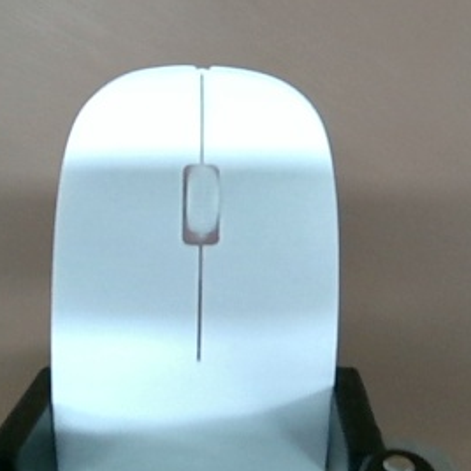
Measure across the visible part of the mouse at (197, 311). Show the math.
Real size ≈ 5.8 cm
Opposite edges: (51, 311), (338, 311)
Size in the image = 338 - 51 = 287 px
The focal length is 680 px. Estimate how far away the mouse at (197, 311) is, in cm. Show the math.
Distance = focal length · real size / size in the image = 680 · 5.8 / 287 = 13.7 cm
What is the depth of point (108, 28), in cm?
23.2
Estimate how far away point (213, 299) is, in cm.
13.7
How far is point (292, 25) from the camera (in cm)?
24.1
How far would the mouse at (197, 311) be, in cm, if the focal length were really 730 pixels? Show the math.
Distance = focal length · real size / size in the image = 730 · 5.8 / 287 = 14.8 cm
